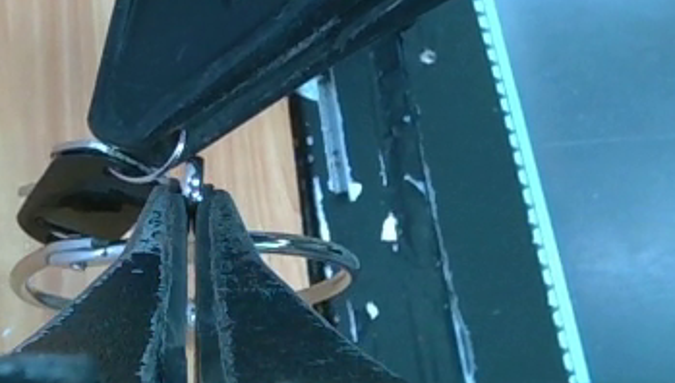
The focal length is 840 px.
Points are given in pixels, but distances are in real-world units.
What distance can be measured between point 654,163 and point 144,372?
48.1 cm

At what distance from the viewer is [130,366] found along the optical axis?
2.97 inches

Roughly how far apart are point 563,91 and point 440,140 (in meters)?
0.089

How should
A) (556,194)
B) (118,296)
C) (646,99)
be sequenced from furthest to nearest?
(646,99)
(556,194)
(118,296)

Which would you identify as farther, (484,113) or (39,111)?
(484,113)

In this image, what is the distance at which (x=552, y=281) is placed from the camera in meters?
0.465

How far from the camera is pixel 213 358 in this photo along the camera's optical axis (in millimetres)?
81

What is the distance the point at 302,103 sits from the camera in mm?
458

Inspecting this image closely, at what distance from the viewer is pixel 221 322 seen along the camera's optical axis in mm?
90

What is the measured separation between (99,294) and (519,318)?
0.379 meters

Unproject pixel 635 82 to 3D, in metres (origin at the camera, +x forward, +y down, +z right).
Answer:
(0.528, -0.067, 0.174)

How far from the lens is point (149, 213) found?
0.128 meters

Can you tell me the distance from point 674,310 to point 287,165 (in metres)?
0.219

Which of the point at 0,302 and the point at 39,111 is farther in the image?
the point at 39,111

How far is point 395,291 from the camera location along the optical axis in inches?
17.27

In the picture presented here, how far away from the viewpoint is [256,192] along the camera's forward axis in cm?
43.2

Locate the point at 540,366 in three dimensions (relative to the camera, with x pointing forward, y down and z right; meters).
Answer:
(0.448, 0.086, 0.098)

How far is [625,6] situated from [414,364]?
27.1 cm

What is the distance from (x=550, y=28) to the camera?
524 millimetres

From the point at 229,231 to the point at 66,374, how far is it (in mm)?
87

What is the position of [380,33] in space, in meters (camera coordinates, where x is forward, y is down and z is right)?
(0.152, -0.029, 0.007)

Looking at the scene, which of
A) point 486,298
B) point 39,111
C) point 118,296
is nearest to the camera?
point 118,296

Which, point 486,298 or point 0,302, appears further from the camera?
point 486,298
